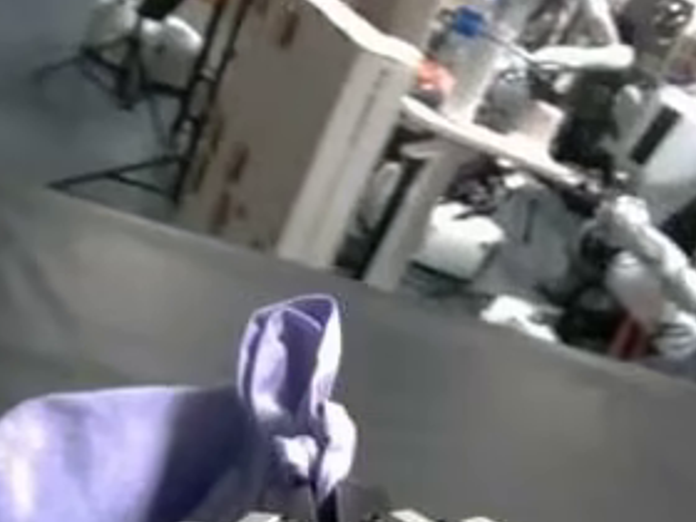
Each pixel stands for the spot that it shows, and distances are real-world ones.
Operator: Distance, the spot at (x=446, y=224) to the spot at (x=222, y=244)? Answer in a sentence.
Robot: It's about 8.2 ft.
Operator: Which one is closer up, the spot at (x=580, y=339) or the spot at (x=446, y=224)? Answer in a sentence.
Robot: The spot at (x=580, y=339) is the nearer one.
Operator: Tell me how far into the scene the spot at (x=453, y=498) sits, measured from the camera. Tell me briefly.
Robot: About 1.6 ft.
